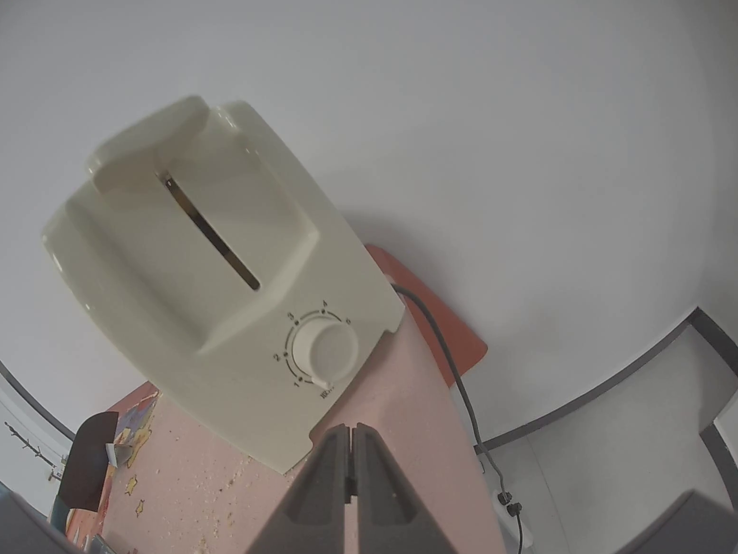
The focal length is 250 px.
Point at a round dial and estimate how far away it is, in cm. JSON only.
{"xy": [326, 348], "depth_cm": 10.9}
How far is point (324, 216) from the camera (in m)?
0.123
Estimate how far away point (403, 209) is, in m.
0.281
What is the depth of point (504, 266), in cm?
31.7
